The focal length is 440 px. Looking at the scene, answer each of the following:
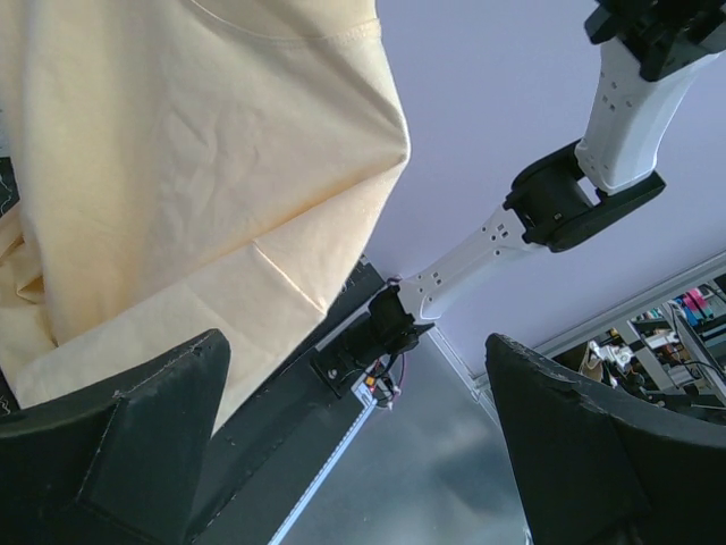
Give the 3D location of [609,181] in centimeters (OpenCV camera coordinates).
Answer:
(24.1, -9.4, 43.2)

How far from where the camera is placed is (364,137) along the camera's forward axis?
0.220 metres

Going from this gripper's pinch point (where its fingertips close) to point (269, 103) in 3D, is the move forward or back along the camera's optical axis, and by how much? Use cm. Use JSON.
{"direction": "forward", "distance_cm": 8.2}

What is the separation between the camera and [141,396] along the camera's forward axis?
8.7cm

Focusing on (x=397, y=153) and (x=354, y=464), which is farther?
(x=354, y=464)

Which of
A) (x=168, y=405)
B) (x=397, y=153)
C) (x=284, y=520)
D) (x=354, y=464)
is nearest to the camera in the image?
(x=168, y=405)

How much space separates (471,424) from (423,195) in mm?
468

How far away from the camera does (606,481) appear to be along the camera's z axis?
0.254 ft

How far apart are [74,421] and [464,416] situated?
0.870m

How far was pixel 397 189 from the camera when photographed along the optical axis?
0.933 metres

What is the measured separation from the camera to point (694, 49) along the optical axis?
0.260m

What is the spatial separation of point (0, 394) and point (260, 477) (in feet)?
0.816

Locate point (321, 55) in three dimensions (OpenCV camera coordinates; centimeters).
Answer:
(-2.1, -10.6, 21.1)

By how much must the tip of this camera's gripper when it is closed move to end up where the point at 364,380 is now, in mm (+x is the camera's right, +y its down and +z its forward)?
(2, 144, 545)

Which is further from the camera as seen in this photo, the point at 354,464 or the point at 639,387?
the point at 639,387

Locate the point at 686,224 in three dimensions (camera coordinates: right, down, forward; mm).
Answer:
(552, -90, 749)

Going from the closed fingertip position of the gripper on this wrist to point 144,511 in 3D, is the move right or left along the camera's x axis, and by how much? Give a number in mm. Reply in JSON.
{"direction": "left", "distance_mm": 43}

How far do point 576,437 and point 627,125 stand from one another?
35.3cm

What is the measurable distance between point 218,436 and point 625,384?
4.204 ft

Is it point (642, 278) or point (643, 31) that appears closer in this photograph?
point (643, 31)

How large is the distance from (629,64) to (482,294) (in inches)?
25.37

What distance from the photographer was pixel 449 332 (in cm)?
97.7

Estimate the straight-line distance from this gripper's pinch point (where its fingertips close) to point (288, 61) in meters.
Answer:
0.151

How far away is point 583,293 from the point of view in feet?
2.782

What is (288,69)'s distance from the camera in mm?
223

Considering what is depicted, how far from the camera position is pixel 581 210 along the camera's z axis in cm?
45.2

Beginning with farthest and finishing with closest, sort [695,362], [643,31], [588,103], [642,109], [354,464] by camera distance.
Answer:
[695,362] > [588,103] > [354,464] > [642,109] > [643,31]
